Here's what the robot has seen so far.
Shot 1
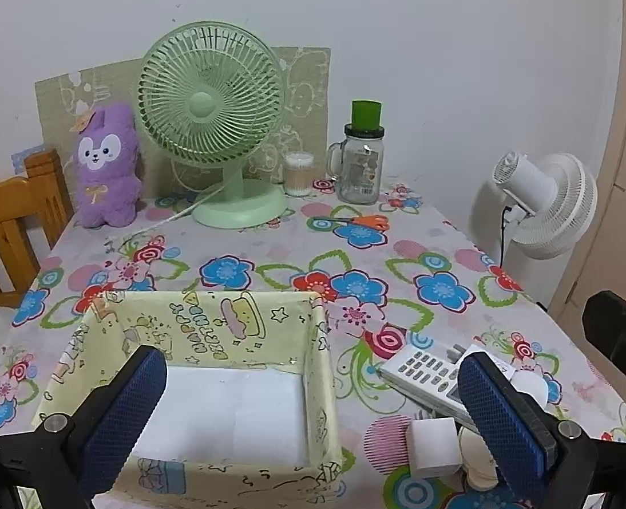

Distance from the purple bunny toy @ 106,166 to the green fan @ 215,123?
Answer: Roughly 24.2cm.
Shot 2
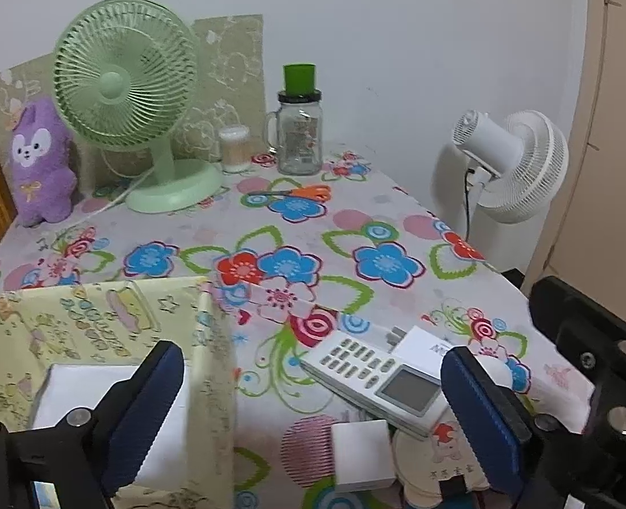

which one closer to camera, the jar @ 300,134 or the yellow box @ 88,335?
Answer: The yellow box.
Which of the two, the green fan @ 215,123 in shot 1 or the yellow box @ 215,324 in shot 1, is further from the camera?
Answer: The green fan is further.
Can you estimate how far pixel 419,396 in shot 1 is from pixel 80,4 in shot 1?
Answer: About 79.3cm apart.
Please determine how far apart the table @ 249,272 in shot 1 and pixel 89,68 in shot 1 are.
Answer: About 49.9cm.
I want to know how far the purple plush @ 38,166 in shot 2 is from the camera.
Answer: I'd estimate 43.8cm.
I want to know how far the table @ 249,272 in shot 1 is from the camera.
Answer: It's about 46.1cm away.
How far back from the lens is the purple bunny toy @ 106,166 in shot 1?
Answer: I'd estimate 51.6cm.
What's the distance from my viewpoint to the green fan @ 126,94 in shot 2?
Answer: About 35.2cm.
